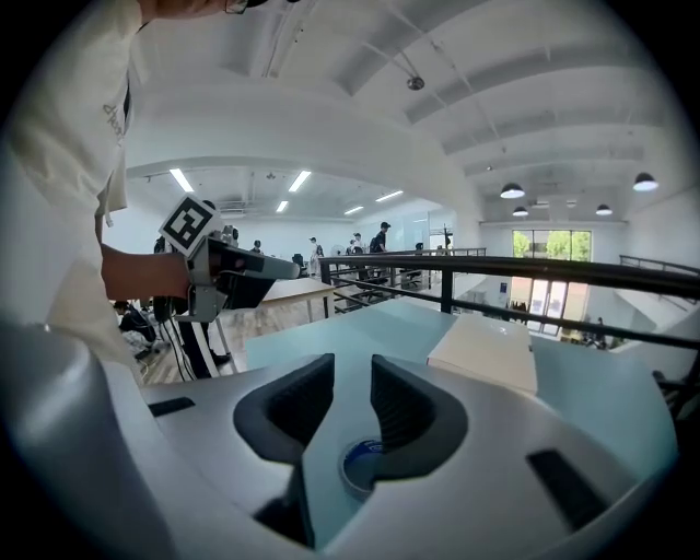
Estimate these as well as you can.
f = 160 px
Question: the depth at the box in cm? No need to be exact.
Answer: 30 cm

